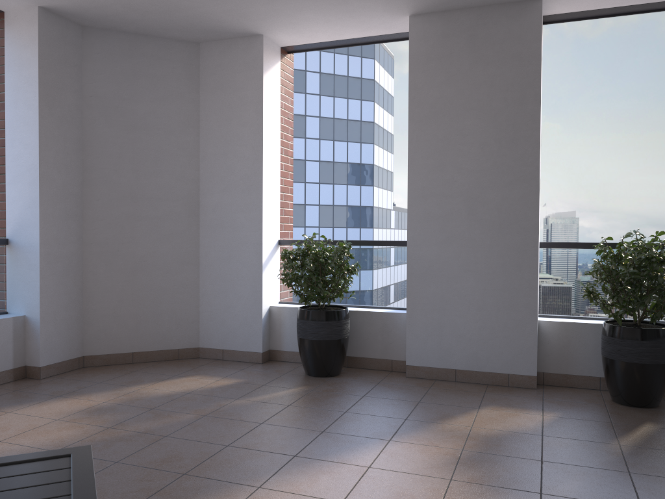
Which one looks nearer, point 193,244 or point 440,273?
point 440,273

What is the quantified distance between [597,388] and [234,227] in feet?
10.7

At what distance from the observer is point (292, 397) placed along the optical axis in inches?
160

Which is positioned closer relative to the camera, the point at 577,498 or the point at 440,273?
the point at 577,498

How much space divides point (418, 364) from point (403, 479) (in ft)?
6.42

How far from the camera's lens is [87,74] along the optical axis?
4893 mm

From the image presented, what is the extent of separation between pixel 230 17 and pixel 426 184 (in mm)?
2085

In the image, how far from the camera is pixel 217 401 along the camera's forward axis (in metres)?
3.95

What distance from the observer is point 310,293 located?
460 cm

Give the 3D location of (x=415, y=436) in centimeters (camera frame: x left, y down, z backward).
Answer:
(-47, 107, -328)

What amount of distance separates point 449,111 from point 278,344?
2499 millimetres

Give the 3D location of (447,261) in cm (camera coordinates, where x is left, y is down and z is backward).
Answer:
(-91, 9, -453)

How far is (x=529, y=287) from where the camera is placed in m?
4.32

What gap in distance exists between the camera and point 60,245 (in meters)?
4.68

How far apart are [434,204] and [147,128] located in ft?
8.53

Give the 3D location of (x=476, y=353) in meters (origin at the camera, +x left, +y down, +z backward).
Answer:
(-1.12, 0.81, -4.47)

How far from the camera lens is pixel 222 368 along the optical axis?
16.2ft

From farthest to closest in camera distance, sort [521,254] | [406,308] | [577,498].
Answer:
[406,308]
[521,254]
[577,498]

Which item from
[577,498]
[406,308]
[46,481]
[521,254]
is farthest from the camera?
[406,308]

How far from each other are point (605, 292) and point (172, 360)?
3.65 m

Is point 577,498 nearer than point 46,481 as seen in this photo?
No

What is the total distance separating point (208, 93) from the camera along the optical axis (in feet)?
17.2

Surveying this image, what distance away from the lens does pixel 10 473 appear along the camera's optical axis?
1.62m
